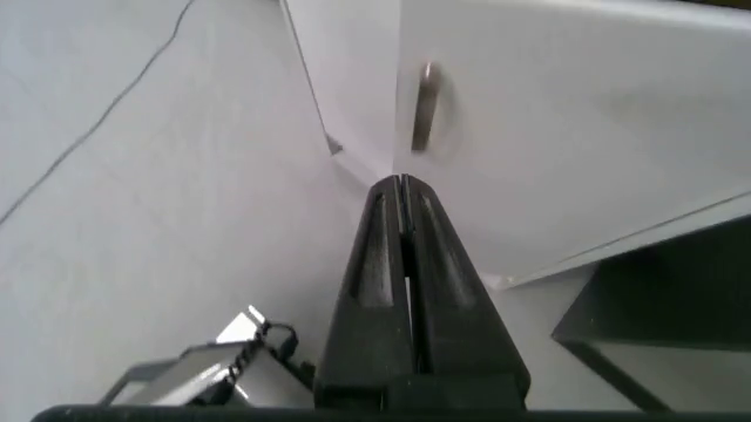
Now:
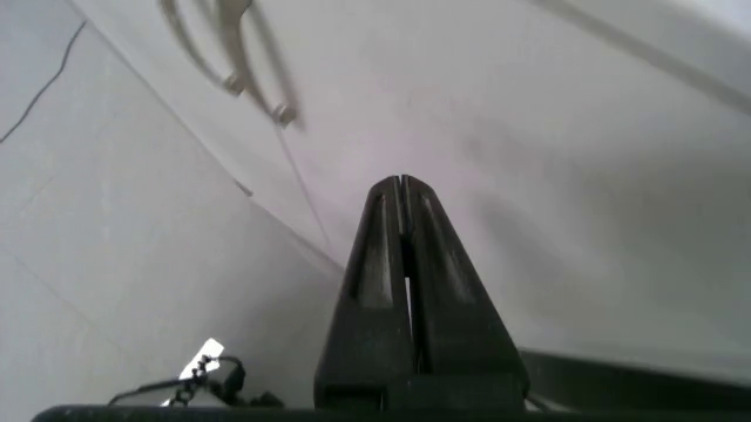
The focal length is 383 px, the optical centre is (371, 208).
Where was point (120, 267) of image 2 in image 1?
[221, 209]
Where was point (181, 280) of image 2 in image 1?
[273, 225]
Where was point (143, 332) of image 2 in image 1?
[238, 266]
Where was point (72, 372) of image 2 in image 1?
[176, 293]
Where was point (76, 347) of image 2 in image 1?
[181, 273]
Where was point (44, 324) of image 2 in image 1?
[156, 250]
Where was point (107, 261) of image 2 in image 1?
[211, 203]
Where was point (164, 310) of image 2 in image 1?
[257, 248]
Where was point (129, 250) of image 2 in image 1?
[230, 195]
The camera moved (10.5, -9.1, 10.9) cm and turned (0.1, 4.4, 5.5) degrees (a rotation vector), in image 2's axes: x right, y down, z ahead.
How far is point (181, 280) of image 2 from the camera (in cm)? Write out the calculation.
Match in image 1: (273, 225)
Lens distortion: small
With the camera's turn undone = (273, 225) rotated by (-0.1, -4.4, -5.5) degrees = (243, 237)
Parallax in x = 243 - 181 = 62 px
Pixels from centre = 243 - 371 = -128 px
Depth = (focal length · move right - pixels from centre · move ahead) / parallax = (383 · 10.5 - (-128) · 10.9) / 62 = (4021.5 - (-1395.2)) / 62 = 5416.7 / 62 = 87.4 cm
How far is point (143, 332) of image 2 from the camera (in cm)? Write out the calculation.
Match in image 1: (238, 266)
Lens distortion: small
With the camera's turn undone = (238, 266) rotated by (-0.1, -4.4, -5.5) degrees = (211, 283)
Parallax in x = 211 - 143 = 68 px
Pixels from centre = 211 - 371 = -160 px
Depth = (focal length · move right - pixels from centre · move ahead) / parallax = (383 · 10.5 - (-160) · 10.9) / 68 = (4021.5 - (-1744)) / 68 = 5765.5 / 68 = 84.8 cm
